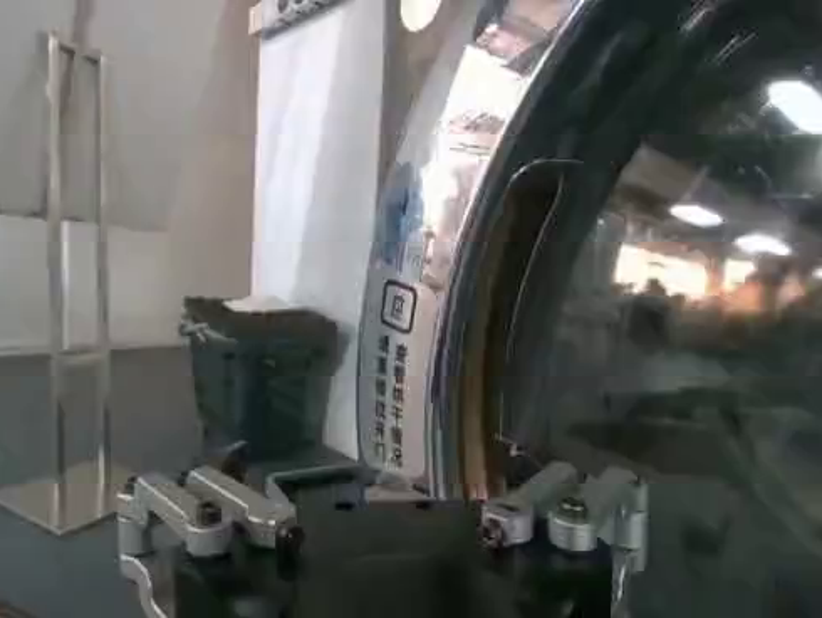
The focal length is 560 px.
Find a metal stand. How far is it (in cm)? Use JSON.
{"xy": [64, 501], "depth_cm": 124.8}
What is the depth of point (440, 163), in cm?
24.8
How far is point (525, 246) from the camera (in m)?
0.25
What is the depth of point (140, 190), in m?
1.38
